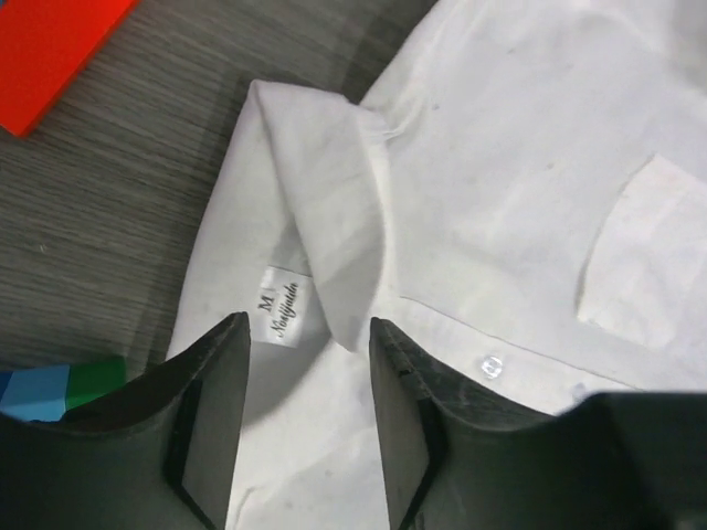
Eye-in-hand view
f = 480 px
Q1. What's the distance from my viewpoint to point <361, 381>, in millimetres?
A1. 238

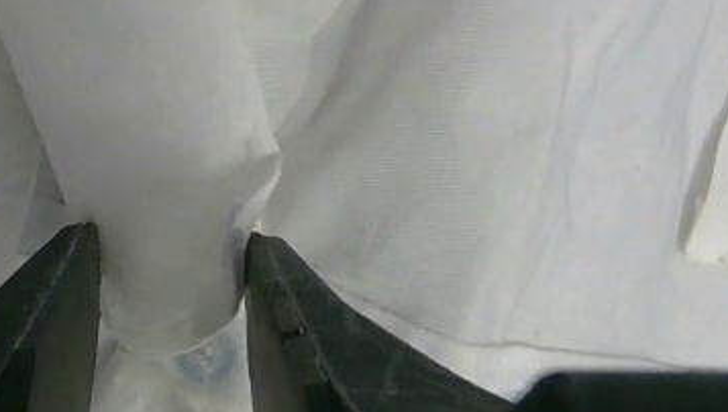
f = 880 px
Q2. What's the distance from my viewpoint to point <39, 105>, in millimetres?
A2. 139

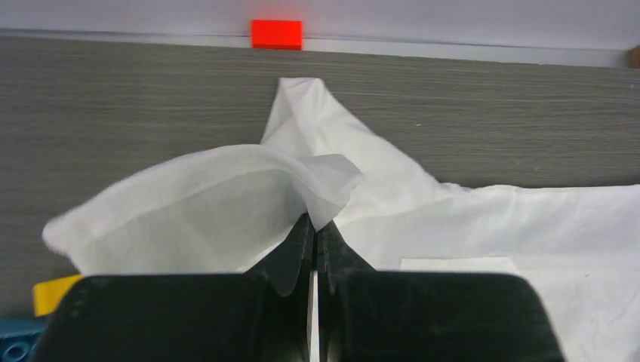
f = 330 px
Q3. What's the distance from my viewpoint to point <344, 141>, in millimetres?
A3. 298

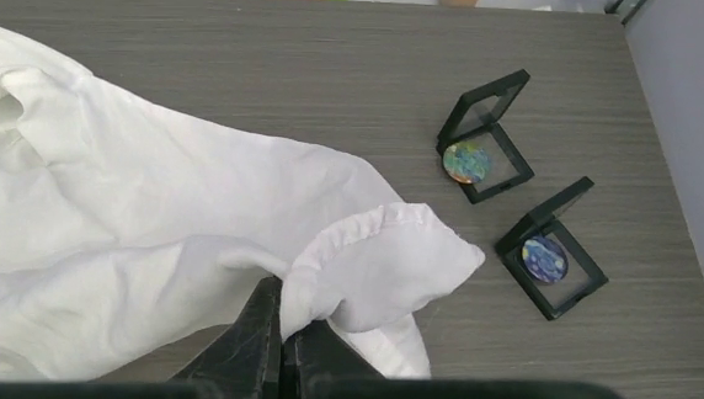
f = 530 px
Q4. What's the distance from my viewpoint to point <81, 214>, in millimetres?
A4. 426

